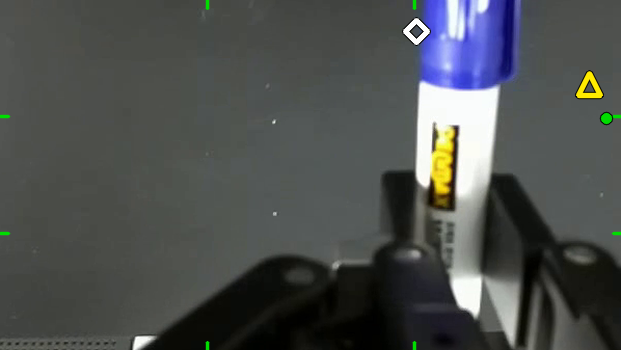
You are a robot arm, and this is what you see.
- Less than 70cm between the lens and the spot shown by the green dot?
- yes
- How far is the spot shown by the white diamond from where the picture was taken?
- The z-distance from the camera to the spot shown by the white diamond is 32cm.
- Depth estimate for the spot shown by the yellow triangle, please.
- The spot shown by the yellow triangle has a depth from the camera of 35cm.
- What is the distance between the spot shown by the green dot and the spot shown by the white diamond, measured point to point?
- Going straight from the spot shown by the green dot to the spot shown by the white diamond covers 11cm.
